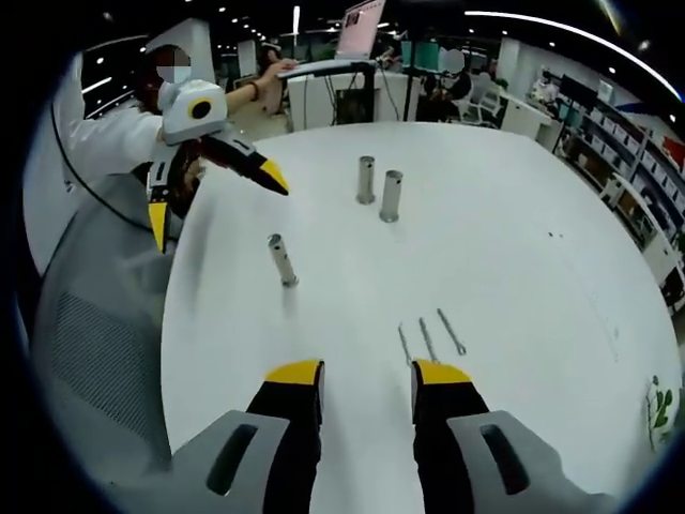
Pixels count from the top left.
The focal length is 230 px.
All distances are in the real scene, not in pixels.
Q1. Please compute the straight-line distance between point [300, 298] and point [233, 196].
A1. It comes to 23.3 cm.

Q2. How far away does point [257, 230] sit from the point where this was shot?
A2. Maybe 27.6 cm.

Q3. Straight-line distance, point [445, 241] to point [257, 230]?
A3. Around 24.0 cm.

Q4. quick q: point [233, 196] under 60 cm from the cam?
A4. yes

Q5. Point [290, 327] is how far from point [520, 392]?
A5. Just about 23.4 cm.

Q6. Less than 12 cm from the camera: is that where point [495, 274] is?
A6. no

